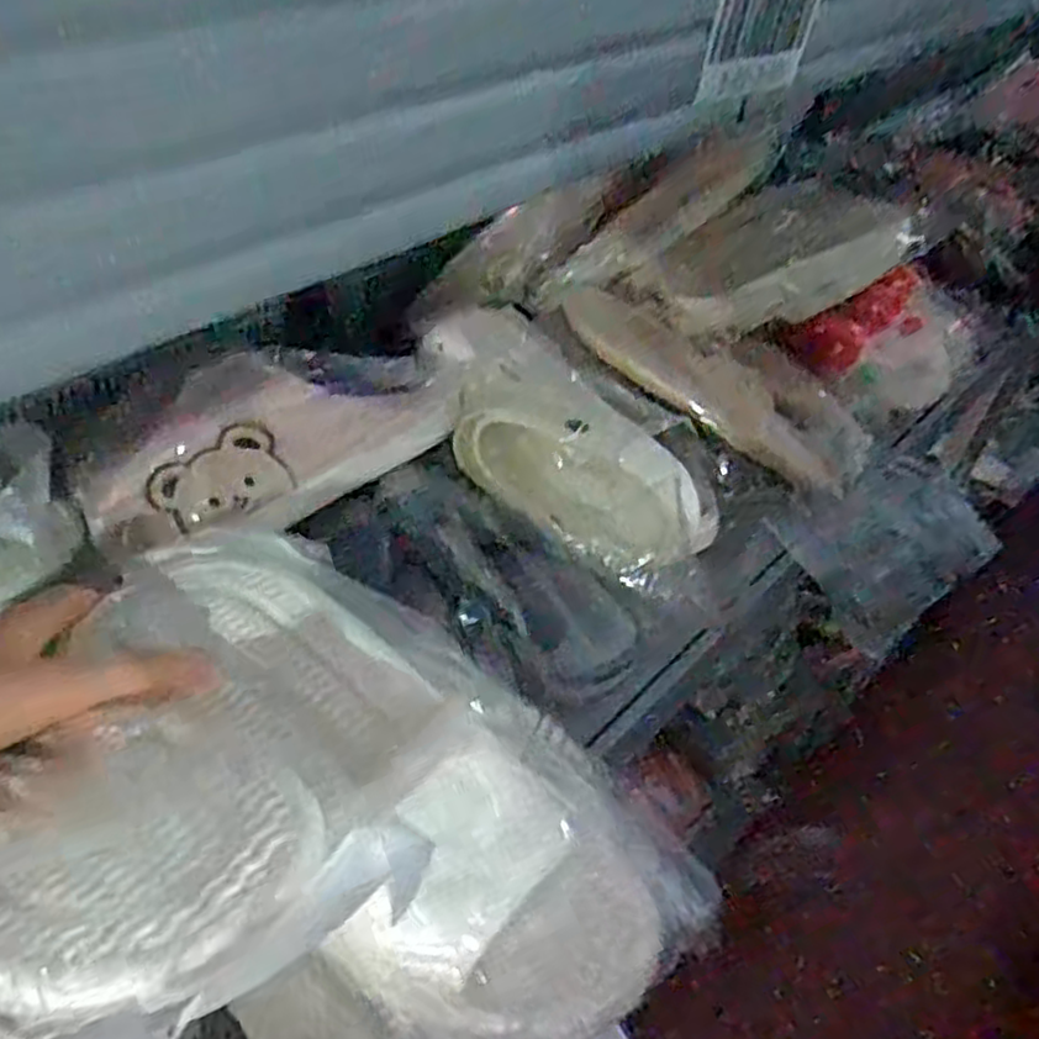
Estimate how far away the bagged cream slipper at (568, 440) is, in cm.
58.6
